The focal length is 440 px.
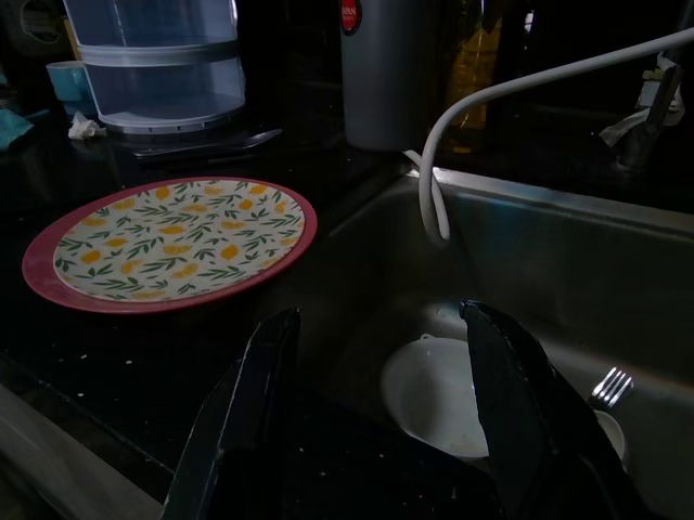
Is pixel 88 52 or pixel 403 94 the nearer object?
pixel 403 94

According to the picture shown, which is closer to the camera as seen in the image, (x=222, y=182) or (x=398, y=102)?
(x=222, y=182)

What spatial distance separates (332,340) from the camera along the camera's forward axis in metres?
0.48

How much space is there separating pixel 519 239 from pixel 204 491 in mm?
488

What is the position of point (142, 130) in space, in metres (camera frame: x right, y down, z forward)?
(-0.288, -0.170, 0.614)

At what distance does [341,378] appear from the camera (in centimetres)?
48.2

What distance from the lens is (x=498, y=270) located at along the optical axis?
0.52 meters

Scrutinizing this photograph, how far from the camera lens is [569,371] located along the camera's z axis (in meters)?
0.50

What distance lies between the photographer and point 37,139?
23.49 inches

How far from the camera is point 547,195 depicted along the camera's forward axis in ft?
1.55

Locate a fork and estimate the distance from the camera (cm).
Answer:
[611, 386], 47.0 cm

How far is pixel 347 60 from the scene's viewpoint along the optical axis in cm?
51.3

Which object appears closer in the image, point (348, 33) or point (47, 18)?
point (348, 33)

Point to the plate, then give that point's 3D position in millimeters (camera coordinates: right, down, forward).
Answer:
(174, 239), at (-135, -8, 341)

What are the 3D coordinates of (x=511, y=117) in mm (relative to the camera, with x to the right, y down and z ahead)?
(210, -168, 548)

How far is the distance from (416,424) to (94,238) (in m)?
0.35

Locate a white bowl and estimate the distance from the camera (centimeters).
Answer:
[439, 394], 48.0 centimeters

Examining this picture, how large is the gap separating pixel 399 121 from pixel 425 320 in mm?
256

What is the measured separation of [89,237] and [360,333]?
30.7 centimetres

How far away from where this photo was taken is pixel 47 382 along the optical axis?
0.746 feet
